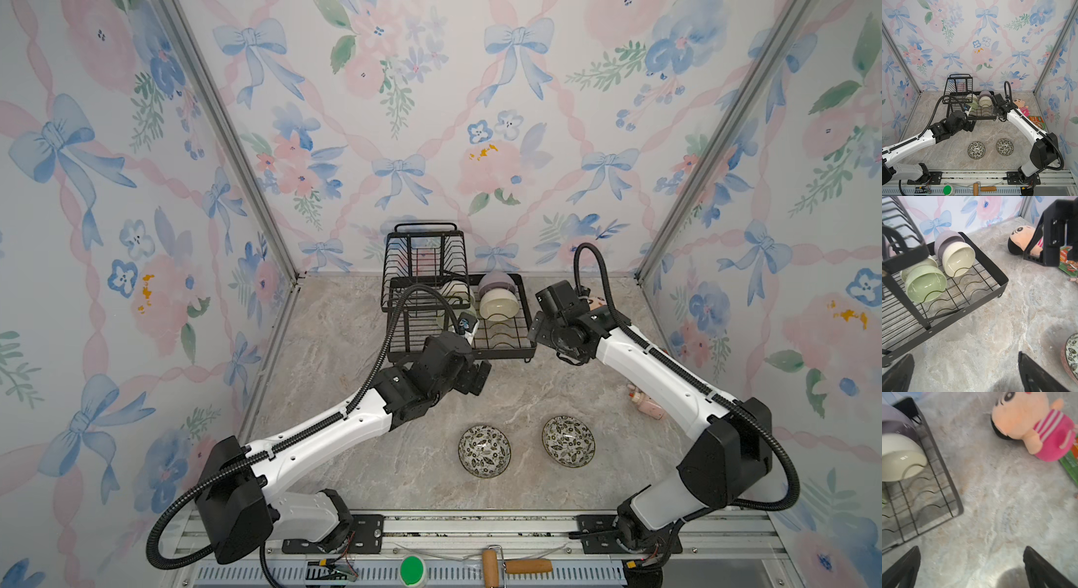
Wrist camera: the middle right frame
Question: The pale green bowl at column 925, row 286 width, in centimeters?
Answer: Probably around 11.1 centimetres.

